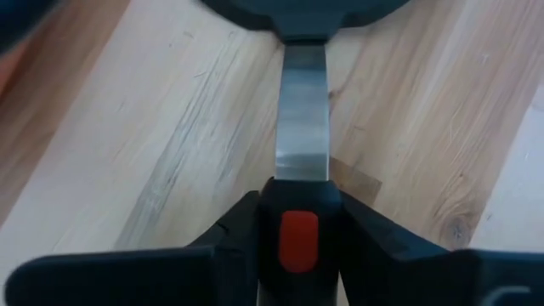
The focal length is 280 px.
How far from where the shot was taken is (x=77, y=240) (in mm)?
106

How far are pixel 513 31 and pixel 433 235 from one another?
0.09 metres

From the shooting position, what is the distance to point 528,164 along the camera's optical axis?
11.5 cm

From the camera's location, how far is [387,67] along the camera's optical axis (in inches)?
4.51

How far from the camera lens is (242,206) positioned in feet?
0.29

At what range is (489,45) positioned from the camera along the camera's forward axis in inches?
4.60

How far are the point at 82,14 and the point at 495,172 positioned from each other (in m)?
0.18

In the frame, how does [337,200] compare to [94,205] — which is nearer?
[337,200]

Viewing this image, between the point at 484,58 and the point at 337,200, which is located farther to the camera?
the point at 484,58

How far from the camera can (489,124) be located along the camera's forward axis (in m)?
0.12

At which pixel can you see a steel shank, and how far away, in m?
(302, 120), 0.094 m

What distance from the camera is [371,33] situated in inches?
4.53

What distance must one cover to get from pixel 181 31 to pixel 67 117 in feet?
0.19

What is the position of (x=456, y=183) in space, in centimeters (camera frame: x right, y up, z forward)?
(7.6, -1.1, 11.3)

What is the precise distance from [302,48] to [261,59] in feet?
0.06

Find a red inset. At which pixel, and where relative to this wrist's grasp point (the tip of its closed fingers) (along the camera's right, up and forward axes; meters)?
(297, 242), offset (-0.003, -0.007, -0.028)

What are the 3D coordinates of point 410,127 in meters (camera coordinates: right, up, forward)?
(0.056, 0.011, 0.114)

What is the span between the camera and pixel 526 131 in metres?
0.12

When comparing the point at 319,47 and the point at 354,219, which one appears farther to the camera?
the point at 319,47
